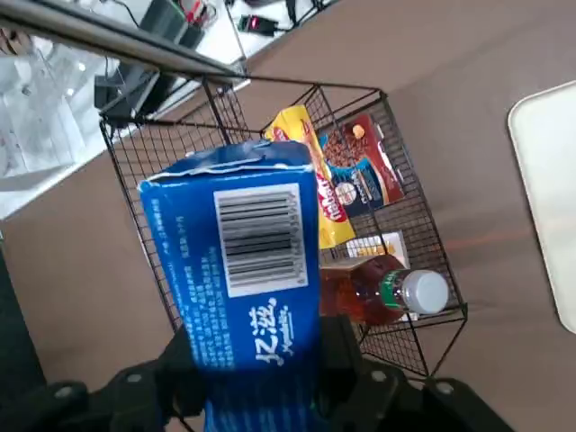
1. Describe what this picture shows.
A robot gripper holds a blue package above a black wire basket that contains snack packets and a bottle with a white cap.
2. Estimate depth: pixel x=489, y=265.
583 mm
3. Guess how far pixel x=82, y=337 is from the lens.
1168 mm
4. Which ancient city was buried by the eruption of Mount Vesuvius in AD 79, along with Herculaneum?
Pompeii was buried by the eruption along with Herculaneum.
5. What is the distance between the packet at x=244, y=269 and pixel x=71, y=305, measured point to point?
1320 mm
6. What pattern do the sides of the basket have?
They have a grid pattern made of thin black wires.
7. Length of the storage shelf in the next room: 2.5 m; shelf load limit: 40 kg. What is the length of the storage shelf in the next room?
2.5 m
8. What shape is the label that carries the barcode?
A rectangle
